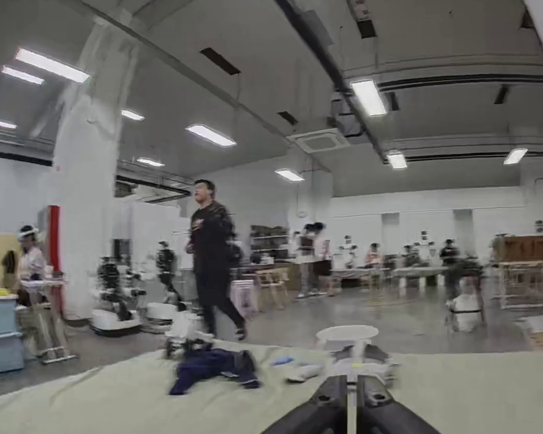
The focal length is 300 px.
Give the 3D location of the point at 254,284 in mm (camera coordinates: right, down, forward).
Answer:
(-305, 1109, 4912)

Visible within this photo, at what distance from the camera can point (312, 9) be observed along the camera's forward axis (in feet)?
15.635

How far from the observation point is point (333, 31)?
5261 millimetres

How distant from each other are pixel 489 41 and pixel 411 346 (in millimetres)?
6008

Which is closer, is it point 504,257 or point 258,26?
point 504,257

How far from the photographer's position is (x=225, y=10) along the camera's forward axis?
15.402 ft

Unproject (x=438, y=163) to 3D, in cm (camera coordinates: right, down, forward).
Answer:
(429.1, -153.9, 694.3)

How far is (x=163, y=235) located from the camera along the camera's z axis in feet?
17.165

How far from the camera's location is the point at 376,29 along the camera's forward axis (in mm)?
4977

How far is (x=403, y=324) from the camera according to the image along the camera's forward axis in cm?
329.4

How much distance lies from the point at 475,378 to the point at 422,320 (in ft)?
10.442

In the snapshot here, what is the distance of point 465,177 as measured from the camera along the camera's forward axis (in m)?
6.486

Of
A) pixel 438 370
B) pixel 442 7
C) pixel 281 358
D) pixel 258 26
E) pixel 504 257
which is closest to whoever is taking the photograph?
pixel 438 370

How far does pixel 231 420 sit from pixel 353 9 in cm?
609.8

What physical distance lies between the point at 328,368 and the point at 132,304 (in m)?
3.309

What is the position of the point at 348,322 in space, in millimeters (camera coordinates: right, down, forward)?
(966, 1378, 3610)

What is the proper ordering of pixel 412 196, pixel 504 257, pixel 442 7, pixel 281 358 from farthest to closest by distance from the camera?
pixel 412 196, pixel 442 7, pixel 504 257, pixel 281 358

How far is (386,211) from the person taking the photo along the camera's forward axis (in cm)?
725.1

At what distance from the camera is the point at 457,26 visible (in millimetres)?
4264

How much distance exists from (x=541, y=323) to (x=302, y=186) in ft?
23.145

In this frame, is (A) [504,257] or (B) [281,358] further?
(A) [504,257]

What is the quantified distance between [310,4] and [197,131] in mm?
3247

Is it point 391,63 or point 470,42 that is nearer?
point 470,42
